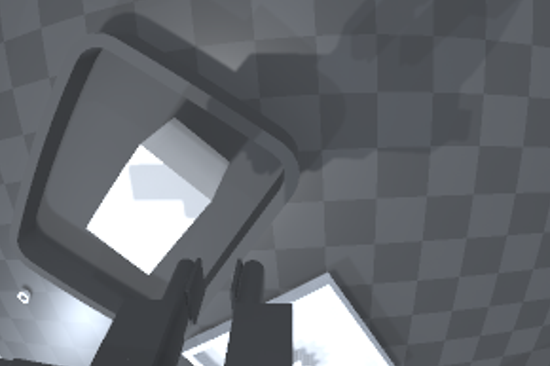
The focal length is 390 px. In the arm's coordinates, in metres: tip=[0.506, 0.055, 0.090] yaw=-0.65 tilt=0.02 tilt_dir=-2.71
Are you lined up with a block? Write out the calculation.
Block: at (158, 194)
Spot straight below the gripper: (243, 196)
Error right in the picture ≈ -0.031 m
Error up in the picture ≈ 0.024 m
Picture right, in the arm's axes = (cos(yaw), sin(yaw)) = (cos(-0.65), sin(-0.65)) = (0.796, -0.605)
Picture up, in the arm's axes = (-sin(yaw), cos(yaw)) = (0.605, 0.796)
Move = error right * picture right + error up * picture up = -0.031 * (0.796, -0.605) + 0.024 * (0.605, 0.796) = (-0.010, 0.038) m
New position = tip + move = (0.506, 0.055) + (-0.010, 0.038) = (0.496, 0.093) m
Distance to move = sqrt((-0.010)^2 + 0.038^2) = 0.039 m
Lined up (within 0.02 m)? 0.039 >= 0.02, so no
